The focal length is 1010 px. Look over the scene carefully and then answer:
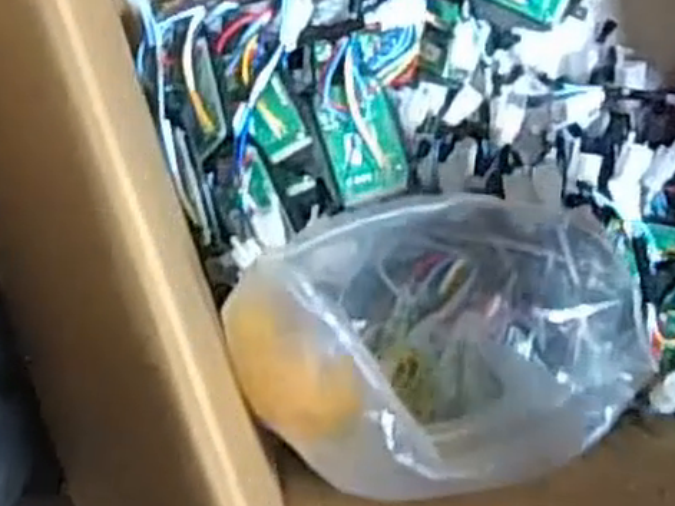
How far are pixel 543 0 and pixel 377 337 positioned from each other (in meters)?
0.27

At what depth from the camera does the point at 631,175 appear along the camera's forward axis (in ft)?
2.32

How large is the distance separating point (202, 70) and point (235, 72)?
0.074 ft

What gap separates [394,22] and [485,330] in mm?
220

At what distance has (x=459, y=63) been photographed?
72.6cm

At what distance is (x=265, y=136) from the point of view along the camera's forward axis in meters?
0.68

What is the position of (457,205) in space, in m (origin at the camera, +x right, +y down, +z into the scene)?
(0.077, -0.030, 0.659)

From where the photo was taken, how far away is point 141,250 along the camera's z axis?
41.7 cm

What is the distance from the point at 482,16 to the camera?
2.410 feet

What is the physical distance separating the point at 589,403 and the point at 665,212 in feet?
0.61

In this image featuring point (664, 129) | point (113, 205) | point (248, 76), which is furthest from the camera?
point (664, 129)

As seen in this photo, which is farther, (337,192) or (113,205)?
(337,192)

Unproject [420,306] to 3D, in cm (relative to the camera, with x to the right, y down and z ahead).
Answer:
(5.8, 3.7, 71.5)

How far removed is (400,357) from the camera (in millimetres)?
711

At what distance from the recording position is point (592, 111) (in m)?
0.74

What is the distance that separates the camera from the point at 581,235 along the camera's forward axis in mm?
703

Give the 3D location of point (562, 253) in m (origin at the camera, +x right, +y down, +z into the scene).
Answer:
(0.153, 0.000, 0.705)

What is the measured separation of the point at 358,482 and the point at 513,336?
0.15 metres

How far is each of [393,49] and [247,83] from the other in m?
0.12

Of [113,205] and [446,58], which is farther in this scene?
[446,58]

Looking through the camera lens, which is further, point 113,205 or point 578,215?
point 578,215

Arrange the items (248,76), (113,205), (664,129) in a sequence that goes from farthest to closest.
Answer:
(664,129), (248,76), (113,205)

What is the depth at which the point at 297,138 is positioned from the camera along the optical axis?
688 millimetres
